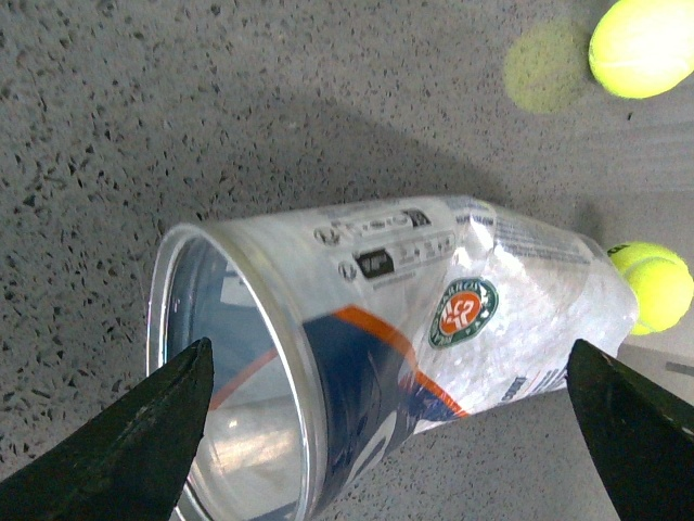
**If I nudge the tennis ball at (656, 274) horizontally to decrease its separation from the gripper, does it move left or right?**
left

**Cutting the print down the middle and keeping only the left piece, would you still have most of the tennis ball?**
no

